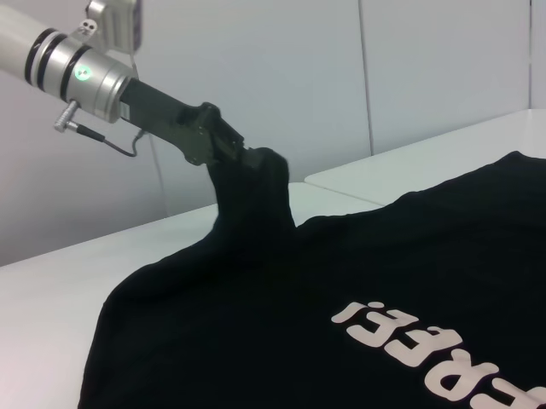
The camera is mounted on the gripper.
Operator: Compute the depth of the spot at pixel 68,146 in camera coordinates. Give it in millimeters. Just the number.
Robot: 792
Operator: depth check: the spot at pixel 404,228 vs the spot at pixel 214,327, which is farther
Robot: spot at pixel 404,228
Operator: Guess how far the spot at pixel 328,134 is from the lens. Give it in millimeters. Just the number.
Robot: 928
